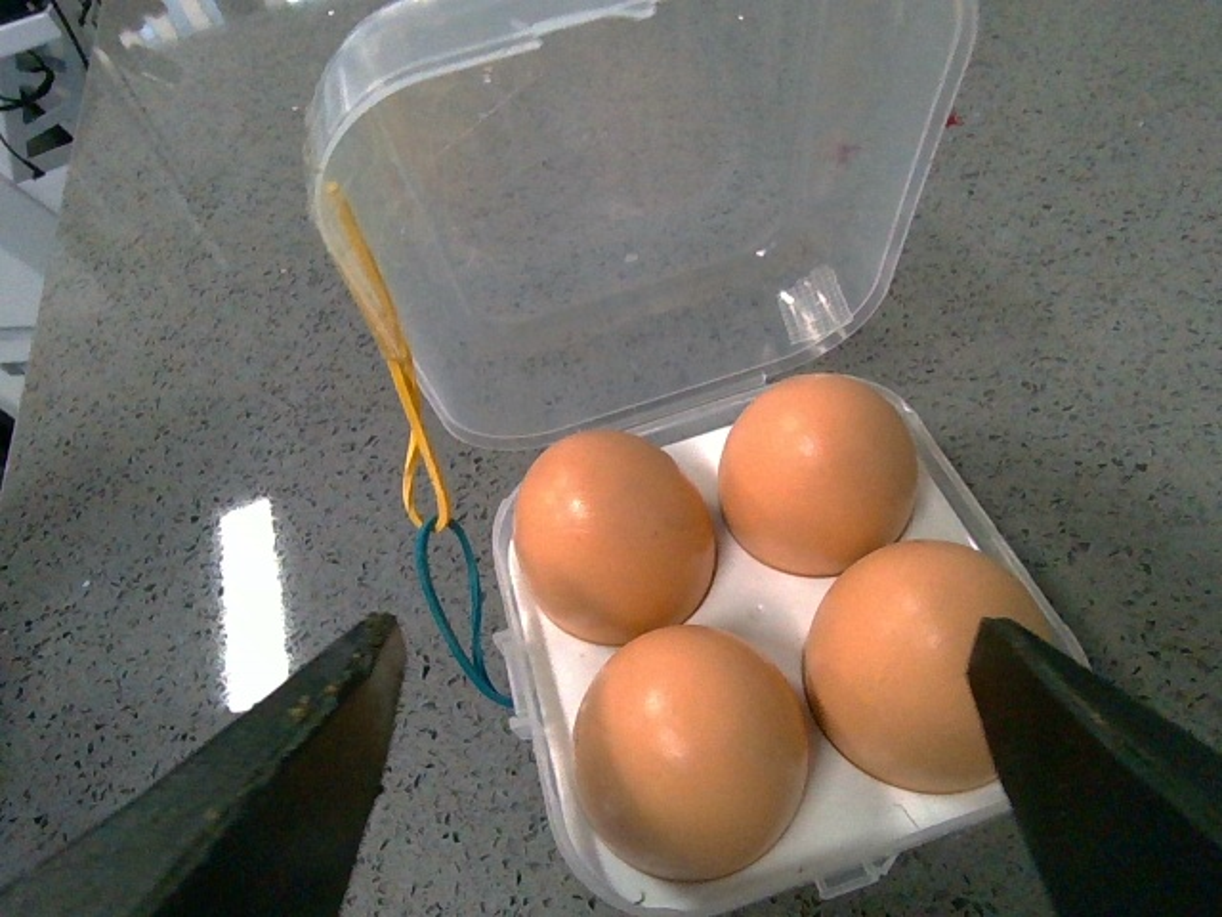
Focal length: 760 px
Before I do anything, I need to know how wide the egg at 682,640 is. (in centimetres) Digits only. 3.8
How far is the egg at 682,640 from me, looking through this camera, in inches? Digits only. 4.9
